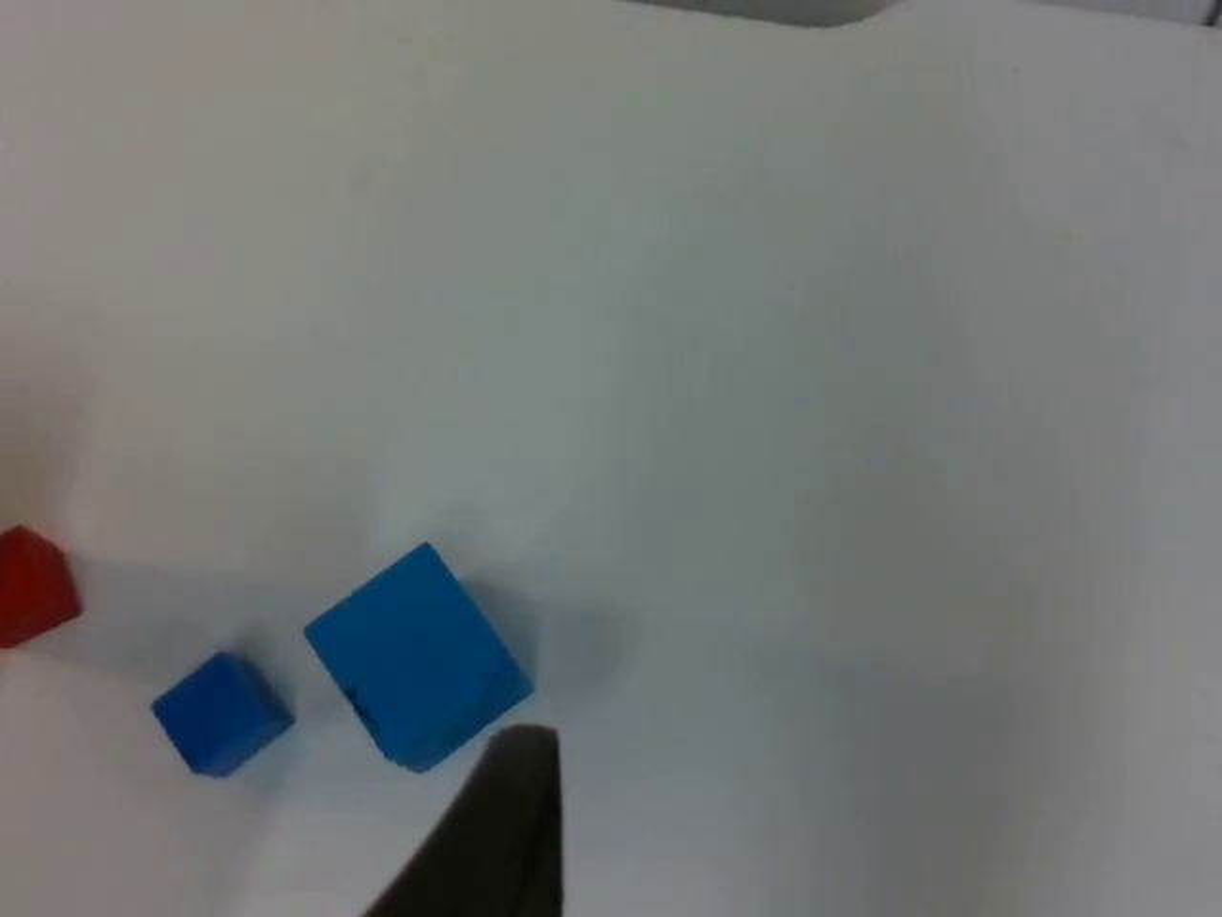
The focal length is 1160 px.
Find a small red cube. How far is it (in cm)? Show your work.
Location: (33, 585)
Opposite edges: (41, 535), (41, 633)
Apparent span = 633 - 535 = 98 px
True span ≈ 3.4 cm
Distance = focal length × true span / apparent span = 1160 × 3.4 / 98 = 40.2 cm
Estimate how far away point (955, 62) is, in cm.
48.3
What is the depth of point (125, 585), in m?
0.423
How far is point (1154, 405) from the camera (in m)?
0.426
